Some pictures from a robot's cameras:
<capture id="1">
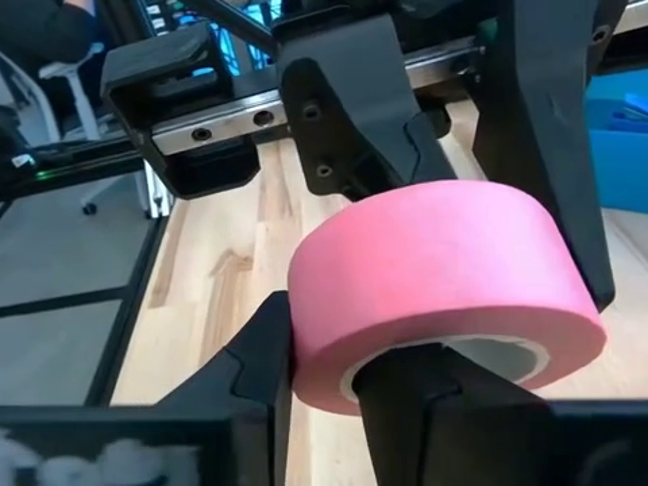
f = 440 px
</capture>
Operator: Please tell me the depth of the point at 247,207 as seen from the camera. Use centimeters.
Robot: 44.1
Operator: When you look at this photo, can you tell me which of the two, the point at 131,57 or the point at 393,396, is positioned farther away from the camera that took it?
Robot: point at 131,57
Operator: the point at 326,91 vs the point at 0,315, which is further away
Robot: point at 0,315
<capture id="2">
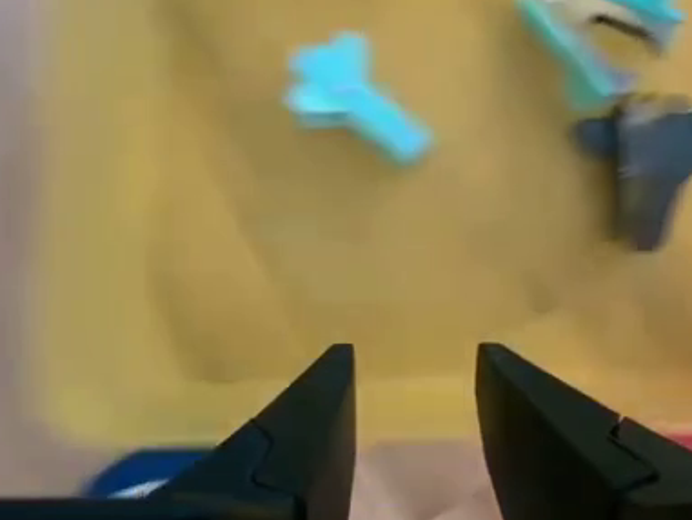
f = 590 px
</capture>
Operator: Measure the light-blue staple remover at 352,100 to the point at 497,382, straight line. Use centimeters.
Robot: 13.0
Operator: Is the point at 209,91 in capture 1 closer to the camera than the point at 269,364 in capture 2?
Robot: yes
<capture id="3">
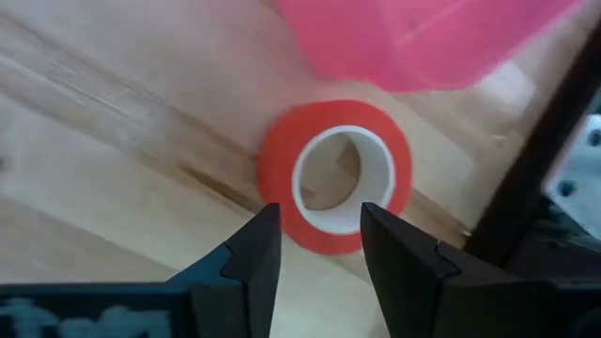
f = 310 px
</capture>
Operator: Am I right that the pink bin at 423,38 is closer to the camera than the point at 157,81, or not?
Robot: no
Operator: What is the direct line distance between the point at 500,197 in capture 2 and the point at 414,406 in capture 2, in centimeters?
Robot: 8.5
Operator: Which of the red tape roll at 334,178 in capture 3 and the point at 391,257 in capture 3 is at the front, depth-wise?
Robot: point at 391,257 in capture 3
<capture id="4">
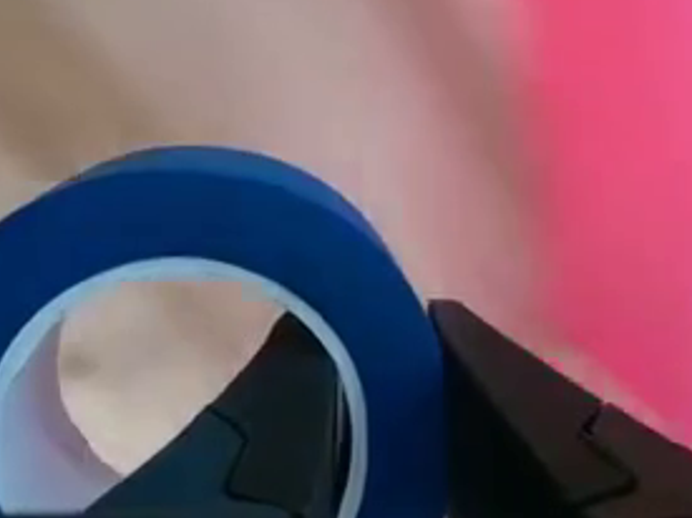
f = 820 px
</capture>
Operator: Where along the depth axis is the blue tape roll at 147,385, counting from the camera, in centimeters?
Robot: 18.5
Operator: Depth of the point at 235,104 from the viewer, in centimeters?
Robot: 17.3
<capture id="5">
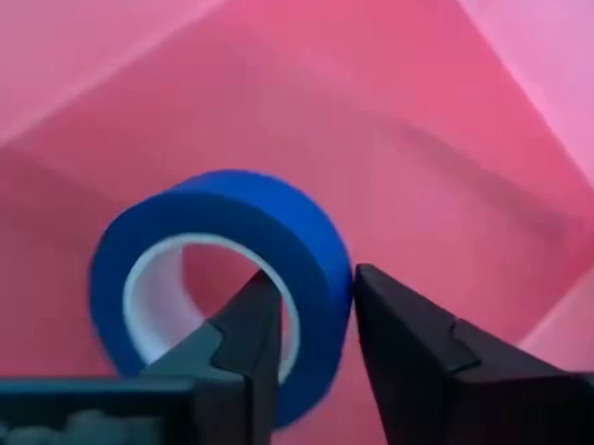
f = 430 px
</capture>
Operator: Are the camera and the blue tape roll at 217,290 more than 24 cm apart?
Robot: no
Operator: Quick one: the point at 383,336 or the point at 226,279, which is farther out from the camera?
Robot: point at 226,279
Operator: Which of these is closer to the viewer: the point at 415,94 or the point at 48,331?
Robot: point at 48,331
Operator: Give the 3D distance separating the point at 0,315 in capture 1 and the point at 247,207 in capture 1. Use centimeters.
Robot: 190.1
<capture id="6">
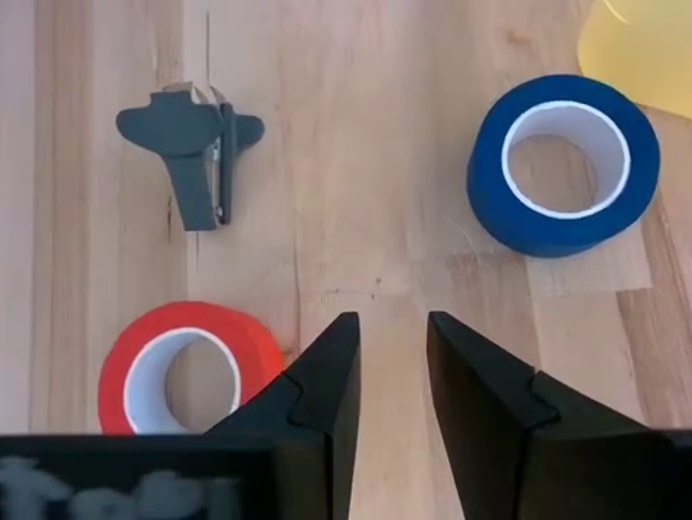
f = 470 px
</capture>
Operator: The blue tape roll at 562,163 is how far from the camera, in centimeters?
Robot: 17.9
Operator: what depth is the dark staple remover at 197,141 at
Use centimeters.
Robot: 16.2
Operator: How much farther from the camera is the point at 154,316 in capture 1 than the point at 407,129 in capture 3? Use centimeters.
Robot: 20.0
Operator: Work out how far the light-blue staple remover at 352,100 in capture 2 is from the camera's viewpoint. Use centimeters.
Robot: 20.3
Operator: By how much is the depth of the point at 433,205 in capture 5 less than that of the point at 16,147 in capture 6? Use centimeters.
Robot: 5.3
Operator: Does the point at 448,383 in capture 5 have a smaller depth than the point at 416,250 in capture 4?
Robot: yes
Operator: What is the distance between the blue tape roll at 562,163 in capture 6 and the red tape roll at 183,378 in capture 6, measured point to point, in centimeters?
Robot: 17.1
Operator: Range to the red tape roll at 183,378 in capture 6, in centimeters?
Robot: 18.7
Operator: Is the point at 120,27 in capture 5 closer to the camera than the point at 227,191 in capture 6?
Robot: yes
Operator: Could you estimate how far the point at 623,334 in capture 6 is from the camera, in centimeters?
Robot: 16.6
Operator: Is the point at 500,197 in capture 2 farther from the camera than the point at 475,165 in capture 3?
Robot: yes
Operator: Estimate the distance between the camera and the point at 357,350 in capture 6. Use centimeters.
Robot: 8.7
